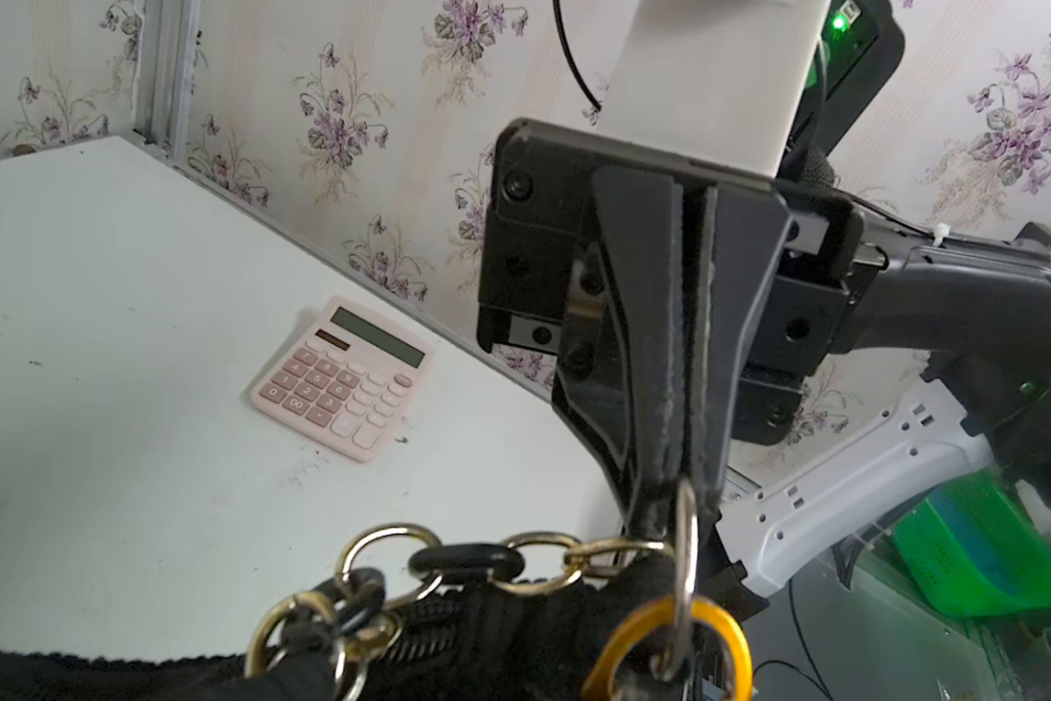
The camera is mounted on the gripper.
Prompt: Planning a pinch grasp on the pink calculator: how wide is it in cm? Just the number.
Response: 12.2

Prompt: For this image, determine the depth of the pink calculator. [cm] Just the number.
Response: 58.4

